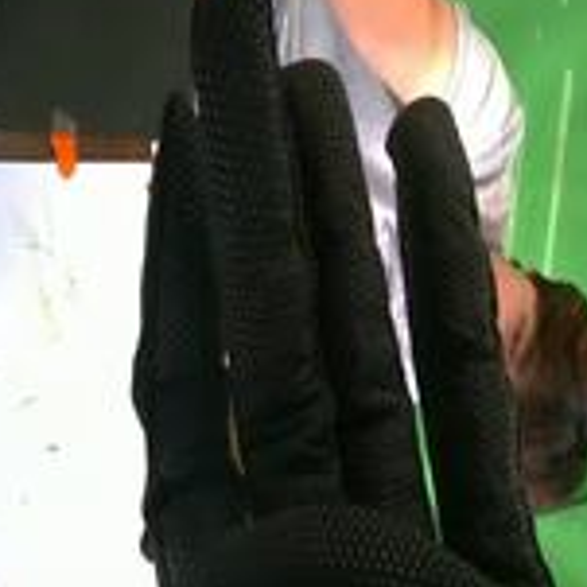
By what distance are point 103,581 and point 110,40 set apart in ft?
0.62

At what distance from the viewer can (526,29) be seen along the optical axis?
3.648 ft

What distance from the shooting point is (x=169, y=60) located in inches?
12.78

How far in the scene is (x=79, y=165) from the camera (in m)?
0.26

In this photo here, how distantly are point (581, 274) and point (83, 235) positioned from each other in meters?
1.21

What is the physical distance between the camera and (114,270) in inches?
11.36

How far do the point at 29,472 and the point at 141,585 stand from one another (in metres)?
0.12

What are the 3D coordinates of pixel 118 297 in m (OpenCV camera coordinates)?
(-0.108, 0.002, 0.293)

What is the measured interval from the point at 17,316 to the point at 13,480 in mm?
45

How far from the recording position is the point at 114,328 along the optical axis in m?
0.29

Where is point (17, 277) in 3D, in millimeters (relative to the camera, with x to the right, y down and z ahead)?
(-128, -4, 225)

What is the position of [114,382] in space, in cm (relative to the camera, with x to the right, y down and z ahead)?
(-11.2, 3.2, 29.6)

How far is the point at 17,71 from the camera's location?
21.8 centimetres

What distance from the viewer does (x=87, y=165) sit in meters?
0.26

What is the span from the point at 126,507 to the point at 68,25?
0.17 metres

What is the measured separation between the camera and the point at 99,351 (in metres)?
0.28

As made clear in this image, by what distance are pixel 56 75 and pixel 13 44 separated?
0.02 metres

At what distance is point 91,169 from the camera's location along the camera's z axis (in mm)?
264
